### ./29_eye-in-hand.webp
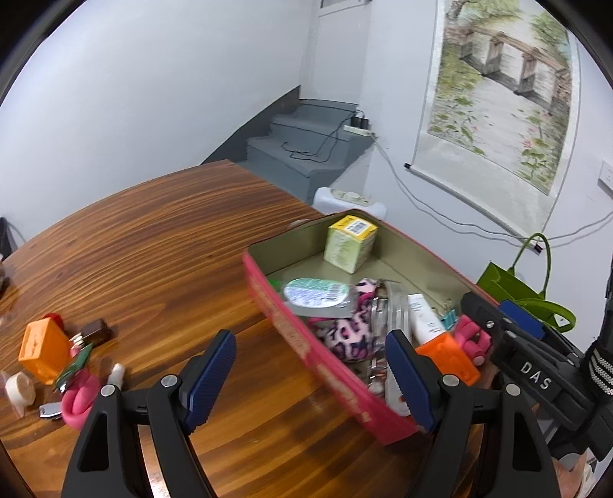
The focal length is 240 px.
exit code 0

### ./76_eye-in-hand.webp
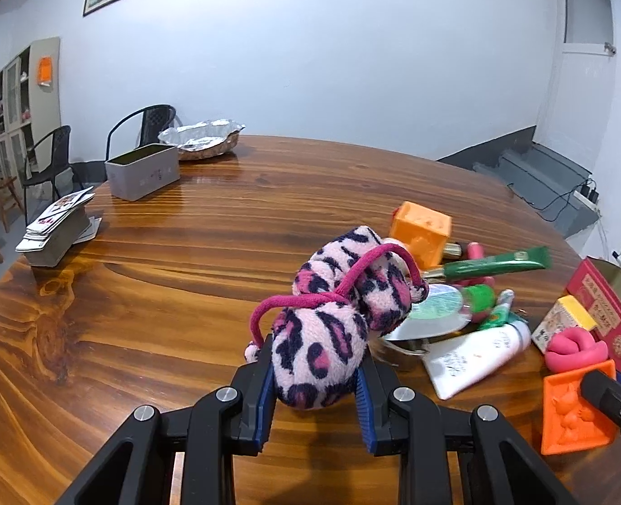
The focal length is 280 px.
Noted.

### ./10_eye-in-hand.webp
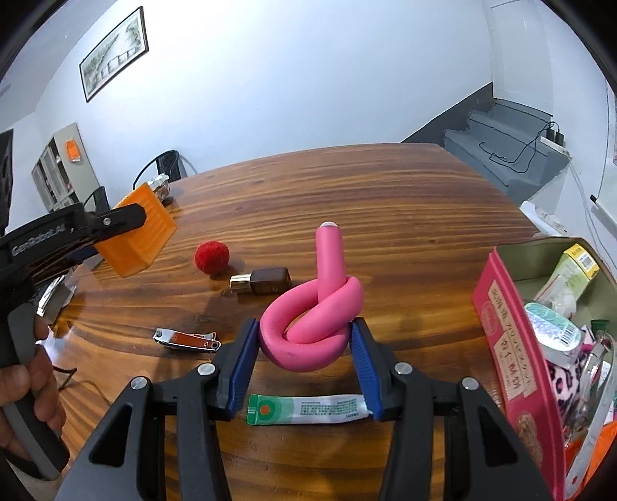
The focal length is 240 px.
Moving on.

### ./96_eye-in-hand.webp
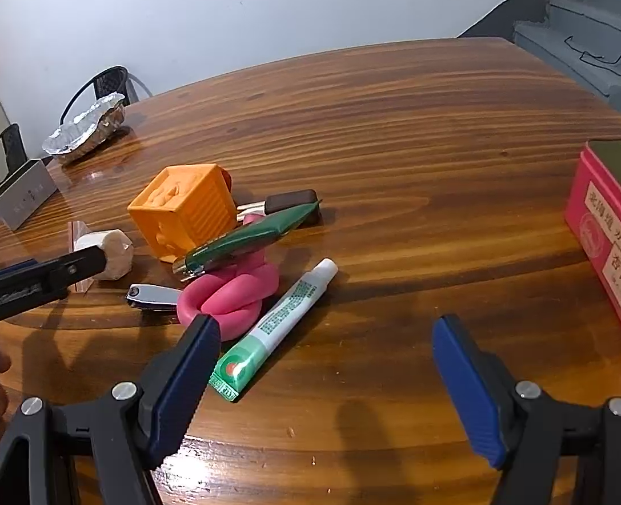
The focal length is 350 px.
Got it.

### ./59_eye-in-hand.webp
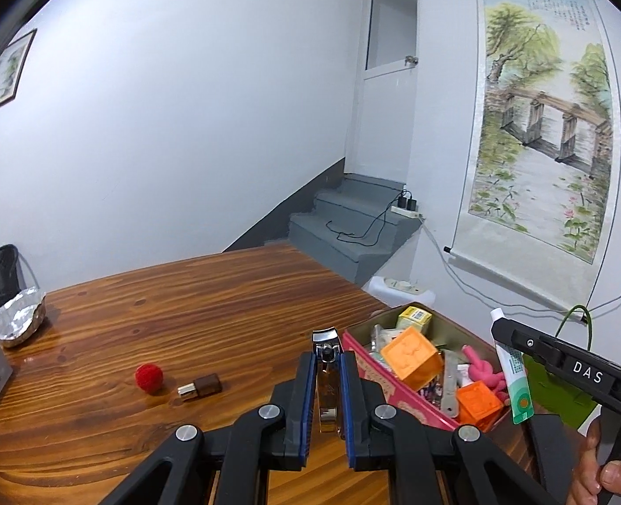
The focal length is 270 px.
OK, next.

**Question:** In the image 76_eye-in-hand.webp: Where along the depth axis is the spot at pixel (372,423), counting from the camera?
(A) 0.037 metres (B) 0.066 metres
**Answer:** B

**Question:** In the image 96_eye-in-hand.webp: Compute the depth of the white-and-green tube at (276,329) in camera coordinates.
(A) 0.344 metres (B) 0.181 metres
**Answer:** B

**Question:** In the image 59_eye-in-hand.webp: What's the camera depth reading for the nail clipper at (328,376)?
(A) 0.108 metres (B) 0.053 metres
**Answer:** A

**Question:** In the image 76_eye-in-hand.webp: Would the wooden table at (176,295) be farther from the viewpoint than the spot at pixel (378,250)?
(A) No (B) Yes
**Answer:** B

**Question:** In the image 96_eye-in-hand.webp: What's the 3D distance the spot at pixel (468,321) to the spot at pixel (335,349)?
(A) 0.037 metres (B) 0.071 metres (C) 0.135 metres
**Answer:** B

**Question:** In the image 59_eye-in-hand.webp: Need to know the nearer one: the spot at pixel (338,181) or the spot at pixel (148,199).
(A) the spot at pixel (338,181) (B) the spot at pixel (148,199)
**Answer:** B

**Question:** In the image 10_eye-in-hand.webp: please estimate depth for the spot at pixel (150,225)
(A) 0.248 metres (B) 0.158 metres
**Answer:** B

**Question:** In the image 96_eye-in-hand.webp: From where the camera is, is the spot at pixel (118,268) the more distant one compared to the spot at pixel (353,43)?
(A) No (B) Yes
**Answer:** A

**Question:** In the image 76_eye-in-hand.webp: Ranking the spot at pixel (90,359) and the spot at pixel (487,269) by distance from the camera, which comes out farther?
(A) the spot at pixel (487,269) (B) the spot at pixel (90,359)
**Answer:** A

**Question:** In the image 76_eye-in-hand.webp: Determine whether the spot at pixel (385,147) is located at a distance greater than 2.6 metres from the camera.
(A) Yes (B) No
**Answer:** B

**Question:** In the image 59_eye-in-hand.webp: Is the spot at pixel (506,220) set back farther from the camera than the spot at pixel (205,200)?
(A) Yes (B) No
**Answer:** B

